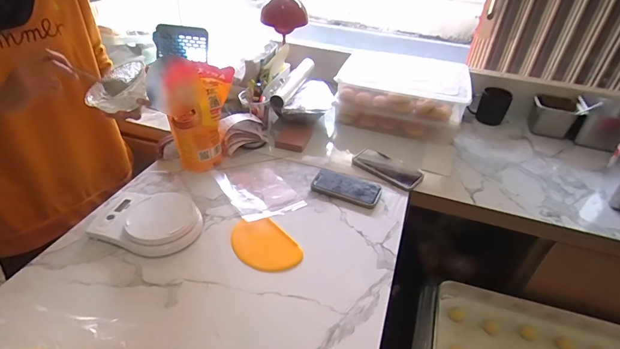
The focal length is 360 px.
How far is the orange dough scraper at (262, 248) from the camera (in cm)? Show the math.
Edge pixels: (231, 245), (299, 245)
Real size ≈ 12.9 cm
Apparent size = 299 − 231 = 68 px
Distance from the camera = focal length × real size ÷ apparent size = 360 × 12.9 ÷ 68 = 68.3 cm
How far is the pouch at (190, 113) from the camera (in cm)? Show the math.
Edge pixels: (188, 59), (188, 170)
Real size ≈ 25.0 cm
Apparent size = 170 − 59 = 111 px
Distance from the camera = focal length × real size ÷ apparent size = 360 × 25.0 ÷ 111 = 81.1 cm
